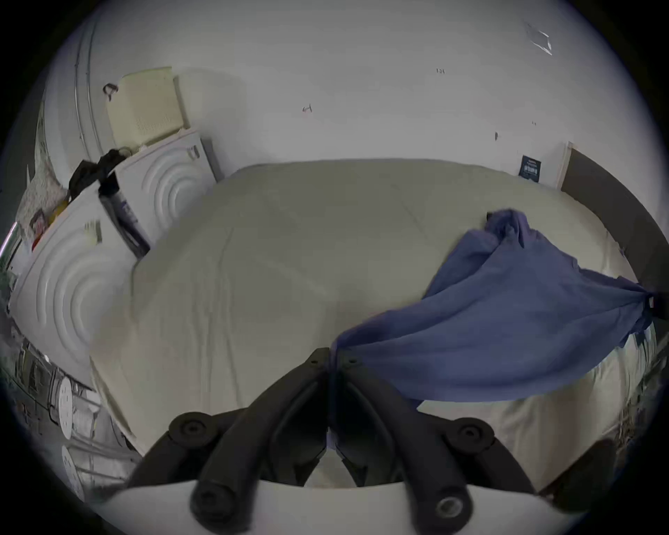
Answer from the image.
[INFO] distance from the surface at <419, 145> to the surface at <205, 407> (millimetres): 1163
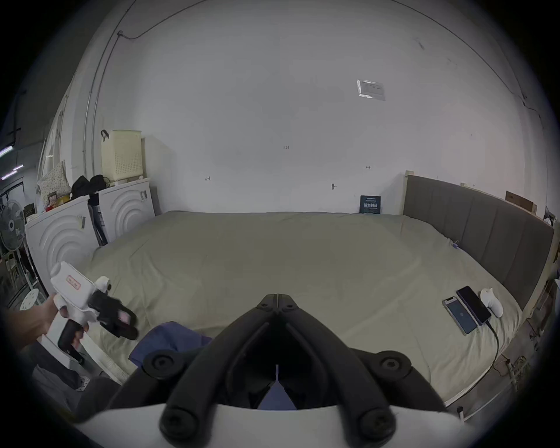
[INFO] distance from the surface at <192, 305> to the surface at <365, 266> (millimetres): 548
